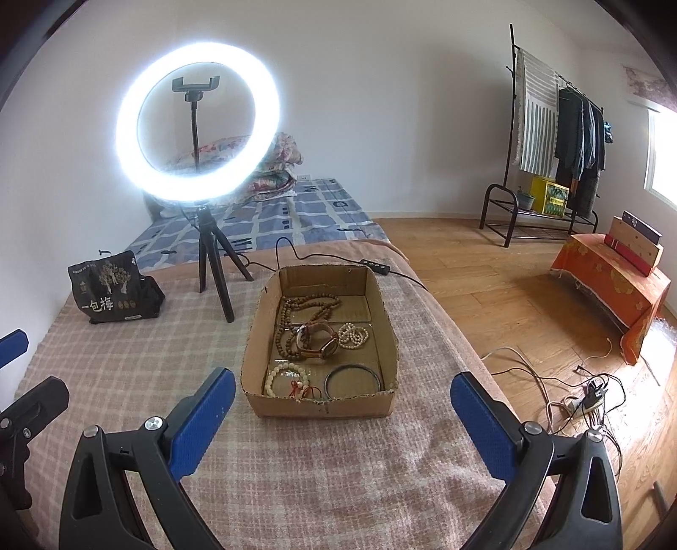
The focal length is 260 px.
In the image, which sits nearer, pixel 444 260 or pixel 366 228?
pixel 366 228

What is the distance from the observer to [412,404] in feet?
0.98

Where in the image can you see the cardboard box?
(320, 343)

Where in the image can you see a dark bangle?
(352,377)

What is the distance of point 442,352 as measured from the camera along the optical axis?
36.0 cm

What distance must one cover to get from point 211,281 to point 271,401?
39.1cm

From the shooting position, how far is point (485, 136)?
4.960ft

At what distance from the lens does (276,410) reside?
25.4cm

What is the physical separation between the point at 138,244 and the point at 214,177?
2.576 ft

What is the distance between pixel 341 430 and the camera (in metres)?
0.27

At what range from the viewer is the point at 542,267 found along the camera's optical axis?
1.27 m

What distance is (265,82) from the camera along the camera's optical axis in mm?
267

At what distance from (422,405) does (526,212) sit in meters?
1.83

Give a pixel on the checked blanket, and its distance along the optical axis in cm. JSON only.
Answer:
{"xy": [127, 364], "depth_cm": 32.3}

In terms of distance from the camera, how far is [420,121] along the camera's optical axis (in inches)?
56.39

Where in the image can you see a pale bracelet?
(284,380)

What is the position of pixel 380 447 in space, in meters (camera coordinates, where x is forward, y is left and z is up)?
(0.250, -0.044, -0.171)

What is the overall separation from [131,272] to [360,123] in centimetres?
156.3

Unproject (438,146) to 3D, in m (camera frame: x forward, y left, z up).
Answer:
(1.552, -0.696, 1.051)

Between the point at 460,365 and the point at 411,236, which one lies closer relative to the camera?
the point at 460,365

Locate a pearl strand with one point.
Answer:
(353,334)

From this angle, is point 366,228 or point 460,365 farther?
point 366,228
